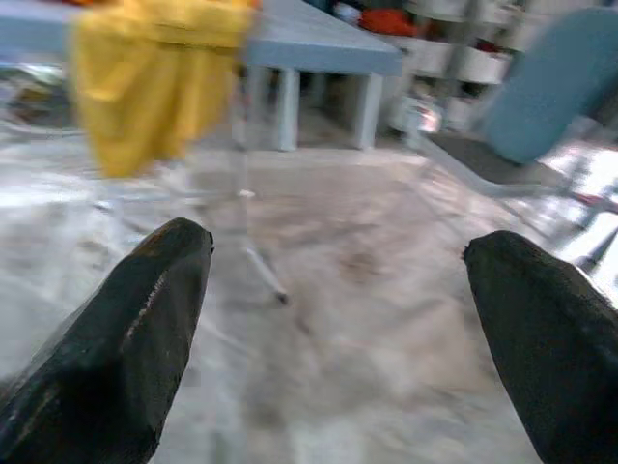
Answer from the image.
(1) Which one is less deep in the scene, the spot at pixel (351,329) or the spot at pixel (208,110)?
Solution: spot at pixel (208,110)
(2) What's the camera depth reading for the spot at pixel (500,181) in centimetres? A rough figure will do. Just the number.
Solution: 99
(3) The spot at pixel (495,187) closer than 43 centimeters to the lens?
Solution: no
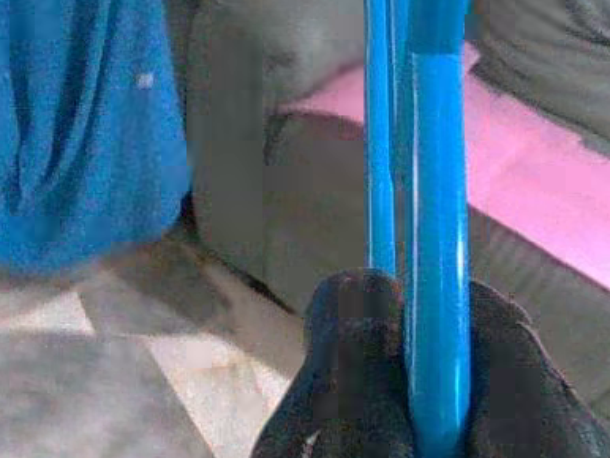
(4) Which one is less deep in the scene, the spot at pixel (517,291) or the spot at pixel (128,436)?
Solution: spot at pixel (517,291)
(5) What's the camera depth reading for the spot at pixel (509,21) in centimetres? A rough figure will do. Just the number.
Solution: 113
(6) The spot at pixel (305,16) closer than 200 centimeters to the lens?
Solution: yes
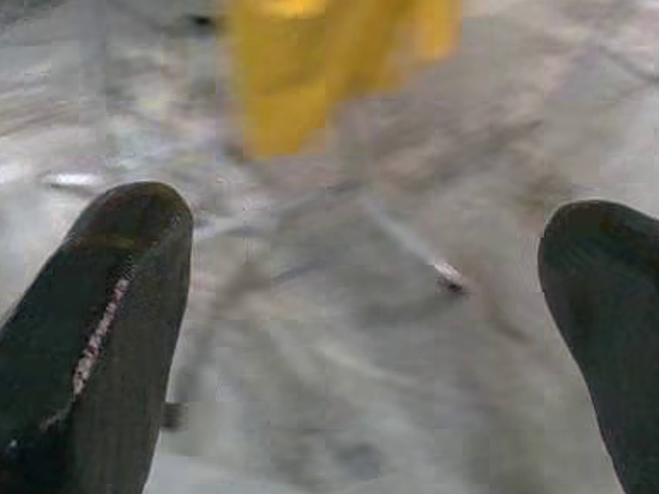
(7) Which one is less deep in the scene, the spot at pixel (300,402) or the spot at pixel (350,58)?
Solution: spot at pixel (350,58)
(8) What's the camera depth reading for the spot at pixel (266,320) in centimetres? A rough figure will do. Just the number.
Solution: 102
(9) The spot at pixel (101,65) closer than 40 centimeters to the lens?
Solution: no
